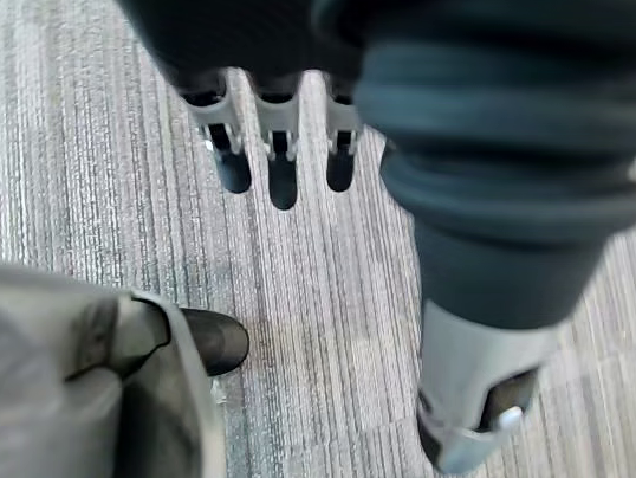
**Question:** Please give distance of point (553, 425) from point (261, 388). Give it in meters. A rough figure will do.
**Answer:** 0.49

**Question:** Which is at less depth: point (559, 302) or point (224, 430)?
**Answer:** point (559, 302)

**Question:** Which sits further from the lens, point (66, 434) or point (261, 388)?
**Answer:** point (261, 388)

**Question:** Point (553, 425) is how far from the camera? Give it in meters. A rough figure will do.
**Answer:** 0.55

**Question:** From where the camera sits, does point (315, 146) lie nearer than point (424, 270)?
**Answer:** No.

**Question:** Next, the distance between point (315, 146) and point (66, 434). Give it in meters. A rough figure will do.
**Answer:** 0.45

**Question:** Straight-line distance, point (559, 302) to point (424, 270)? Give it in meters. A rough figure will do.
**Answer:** 0.02

